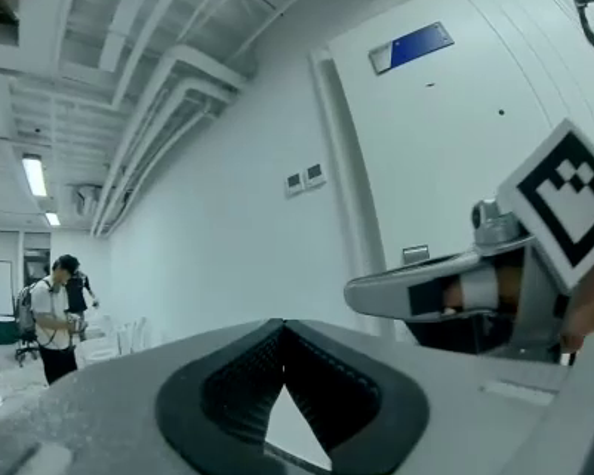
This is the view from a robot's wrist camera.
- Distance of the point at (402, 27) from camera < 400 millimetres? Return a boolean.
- False
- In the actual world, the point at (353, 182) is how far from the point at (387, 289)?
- 651 millimetres
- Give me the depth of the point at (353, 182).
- 744 millimetres
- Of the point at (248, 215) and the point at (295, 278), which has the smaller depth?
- The point at (295, 278)
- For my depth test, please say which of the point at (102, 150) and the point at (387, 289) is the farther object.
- The point at (102, 150)
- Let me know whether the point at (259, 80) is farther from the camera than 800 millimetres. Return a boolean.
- True
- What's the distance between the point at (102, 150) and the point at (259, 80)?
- 1860 millimetres
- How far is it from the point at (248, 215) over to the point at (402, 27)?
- 1015 millimetres
